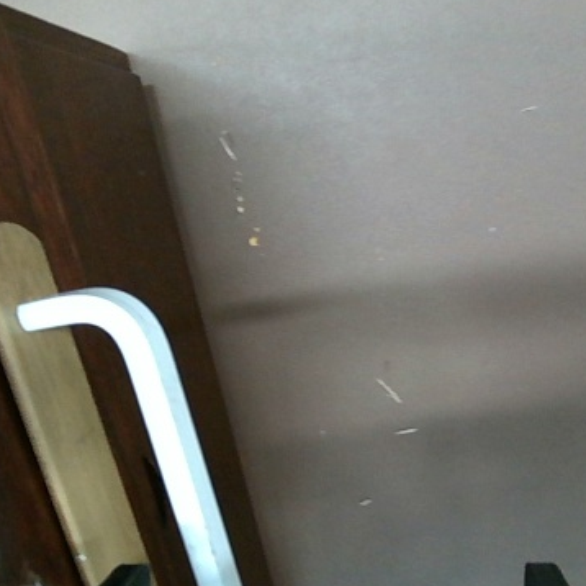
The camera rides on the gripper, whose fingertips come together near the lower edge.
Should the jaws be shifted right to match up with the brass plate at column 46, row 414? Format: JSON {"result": false}
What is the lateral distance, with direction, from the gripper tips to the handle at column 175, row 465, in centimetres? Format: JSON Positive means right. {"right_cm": -4.5}
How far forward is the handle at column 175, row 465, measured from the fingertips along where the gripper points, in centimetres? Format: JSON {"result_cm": 1.0}
